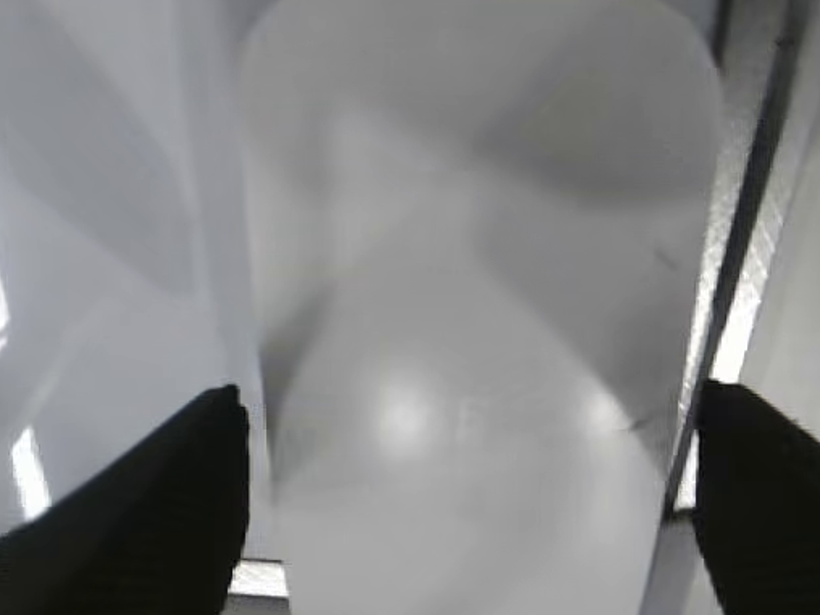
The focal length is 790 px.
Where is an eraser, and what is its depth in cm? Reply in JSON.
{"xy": [473, 318], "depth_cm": 11.7}
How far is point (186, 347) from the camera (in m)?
0.175
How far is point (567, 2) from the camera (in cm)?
9.6
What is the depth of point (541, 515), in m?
0.137
